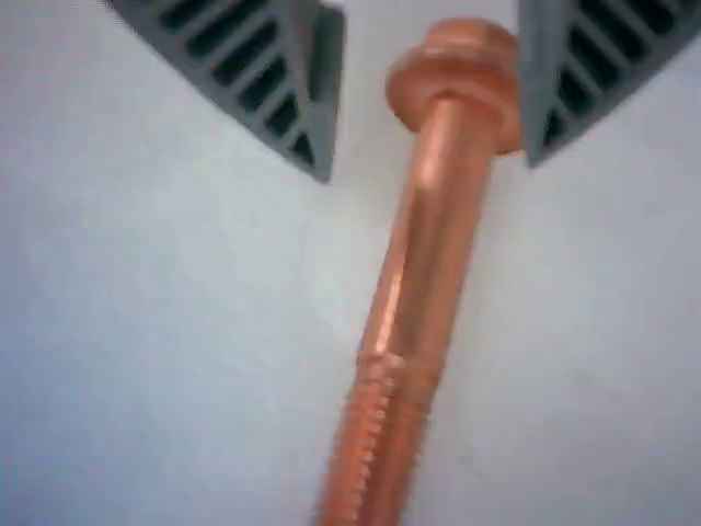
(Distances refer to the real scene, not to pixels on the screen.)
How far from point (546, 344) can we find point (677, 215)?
0.170 ft

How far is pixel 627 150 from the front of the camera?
0.432 feet

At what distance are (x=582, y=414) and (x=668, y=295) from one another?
0.156 ft

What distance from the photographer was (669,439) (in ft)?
0.511

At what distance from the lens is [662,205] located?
0.438 feet

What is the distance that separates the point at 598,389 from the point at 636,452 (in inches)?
1.03

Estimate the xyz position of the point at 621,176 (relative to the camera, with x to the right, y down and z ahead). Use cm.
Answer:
(7.3, -2.3, 13.4)

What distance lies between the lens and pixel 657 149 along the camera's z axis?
130 millimetres

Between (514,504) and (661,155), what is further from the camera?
(514,504)

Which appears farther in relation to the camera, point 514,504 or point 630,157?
point 514,504

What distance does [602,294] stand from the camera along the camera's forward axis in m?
0.146

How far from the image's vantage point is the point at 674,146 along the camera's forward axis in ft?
0.421

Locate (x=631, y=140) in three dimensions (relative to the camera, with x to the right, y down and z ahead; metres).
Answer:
(0.074, -0.032, 0.131)

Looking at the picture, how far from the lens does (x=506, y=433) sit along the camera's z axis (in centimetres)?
17.2

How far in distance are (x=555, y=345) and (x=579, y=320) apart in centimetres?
1.1

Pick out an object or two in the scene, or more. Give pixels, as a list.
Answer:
- long copper-coloured threaded bolt (422, 308)

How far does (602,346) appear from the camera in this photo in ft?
0.496
